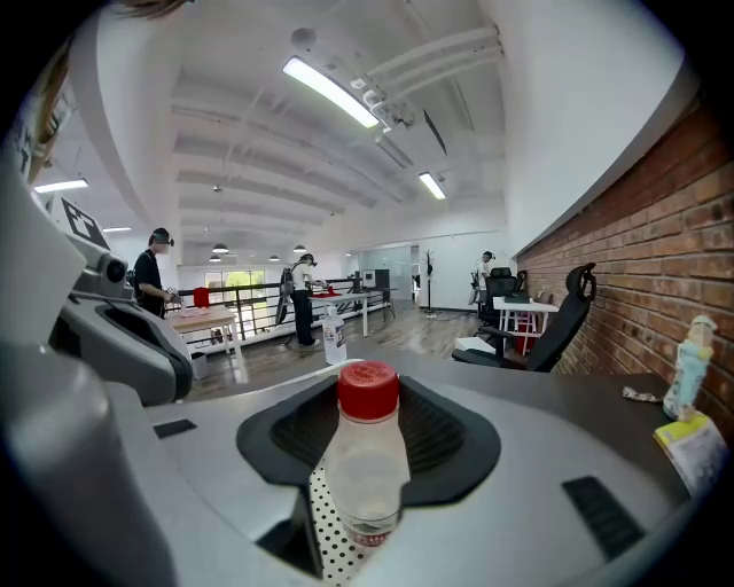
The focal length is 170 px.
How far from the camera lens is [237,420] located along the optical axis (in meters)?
0.16

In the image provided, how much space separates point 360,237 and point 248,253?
4006mm

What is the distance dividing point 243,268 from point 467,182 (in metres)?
7.03

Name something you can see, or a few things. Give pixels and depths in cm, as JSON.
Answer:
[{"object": "red cap", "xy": [369, 392], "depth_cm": 8.0}]

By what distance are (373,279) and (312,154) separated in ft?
9.73

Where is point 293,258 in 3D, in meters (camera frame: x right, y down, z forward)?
(-2.658, -1.184, 5.626)

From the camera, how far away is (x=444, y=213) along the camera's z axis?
4450 mm

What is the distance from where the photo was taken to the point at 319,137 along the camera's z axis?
2.29m

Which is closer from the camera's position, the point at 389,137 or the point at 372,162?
the point at 389,137

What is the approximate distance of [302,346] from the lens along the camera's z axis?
102.29 inches

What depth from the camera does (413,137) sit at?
66.97 inches

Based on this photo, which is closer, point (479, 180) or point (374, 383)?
point (374, 383)

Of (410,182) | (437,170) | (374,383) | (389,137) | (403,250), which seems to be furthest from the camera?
(403,250)

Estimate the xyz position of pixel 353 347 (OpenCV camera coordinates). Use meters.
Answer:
(-0.068, 0.236, 0.713)

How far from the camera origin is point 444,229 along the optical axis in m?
4.51

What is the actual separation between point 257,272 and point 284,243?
1383mm

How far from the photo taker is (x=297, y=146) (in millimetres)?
2359

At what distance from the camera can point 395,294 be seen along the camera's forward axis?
220.11 inches
